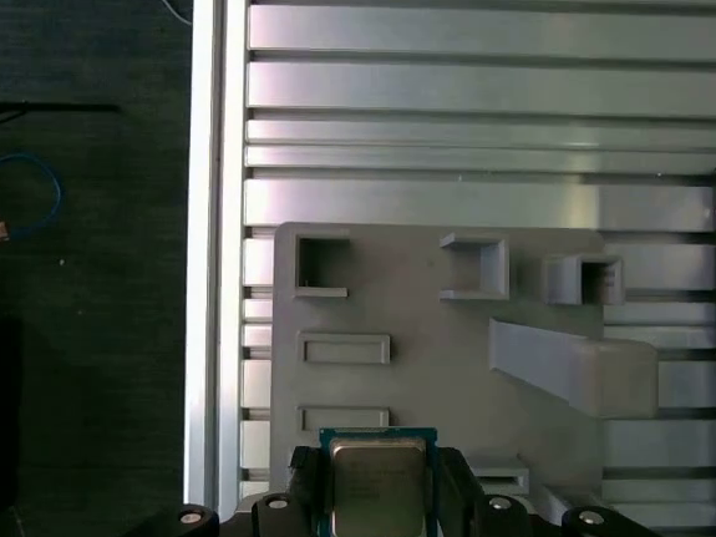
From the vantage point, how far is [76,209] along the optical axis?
1171 mm

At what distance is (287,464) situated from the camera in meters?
0.312

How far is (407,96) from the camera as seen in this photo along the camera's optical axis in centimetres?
33.4

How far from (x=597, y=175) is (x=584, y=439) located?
6.98 inches

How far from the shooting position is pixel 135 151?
3.874ft

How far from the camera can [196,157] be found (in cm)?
32.6

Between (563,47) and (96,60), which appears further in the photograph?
(96,60)

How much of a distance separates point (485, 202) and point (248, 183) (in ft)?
0.521

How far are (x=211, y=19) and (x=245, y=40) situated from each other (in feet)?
0.089

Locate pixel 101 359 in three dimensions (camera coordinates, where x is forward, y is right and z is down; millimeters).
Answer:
(1151, -610, 216)

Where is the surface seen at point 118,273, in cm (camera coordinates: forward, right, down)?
(116.5, -57.3, 1.2)

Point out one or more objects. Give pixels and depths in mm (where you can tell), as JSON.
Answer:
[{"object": "grey tray", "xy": [450, 355], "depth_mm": 321}, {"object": "cpu", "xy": [377, 489], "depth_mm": 147}, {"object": "blue cable", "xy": [59, 192]}, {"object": "slatted table", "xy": [476, 92], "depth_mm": 336}]

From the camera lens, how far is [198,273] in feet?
1.061

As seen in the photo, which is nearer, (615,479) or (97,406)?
(615,479)

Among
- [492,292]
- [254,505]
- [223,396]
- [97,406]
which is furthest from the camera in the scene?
[97,406]

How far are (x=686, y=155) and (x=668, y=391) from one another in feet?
0.534

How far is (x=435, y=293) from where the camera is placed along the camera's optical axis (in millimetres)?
322

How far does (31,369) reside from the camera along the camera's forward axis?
1.143 m
